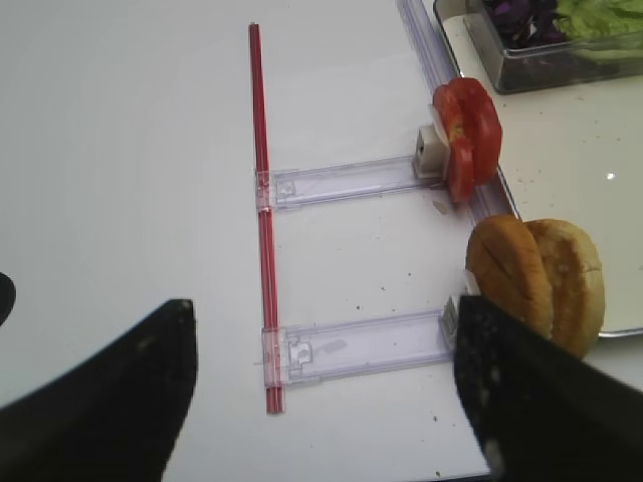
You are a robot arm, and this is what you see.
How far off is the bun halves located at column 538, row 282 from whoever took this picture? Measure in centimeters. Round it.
Around 25cm.
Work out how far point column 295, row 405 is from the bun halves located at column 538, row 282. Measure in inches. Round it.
They're about 7in apart.
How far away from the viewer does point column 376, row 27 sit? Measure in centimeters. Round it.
The depth is 51cm.
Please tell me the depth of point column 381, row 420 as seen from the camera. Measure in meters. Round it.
0.31m.
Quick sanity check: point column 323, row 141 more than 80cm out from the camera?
no
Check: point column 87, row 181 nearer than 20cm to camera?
no
